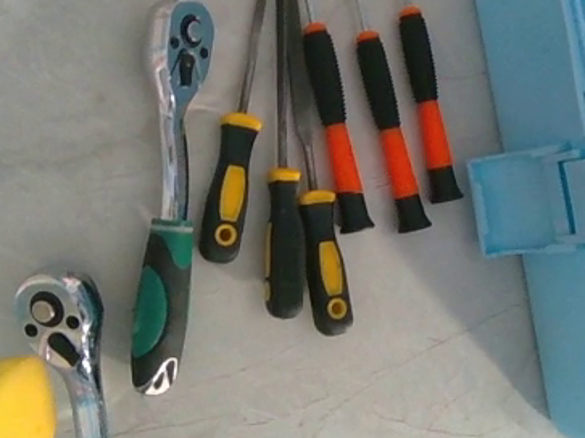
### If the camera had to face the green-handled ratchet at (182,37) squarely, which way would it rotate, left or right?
left

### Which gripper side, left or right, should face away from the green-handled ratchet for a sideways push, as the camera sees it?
right

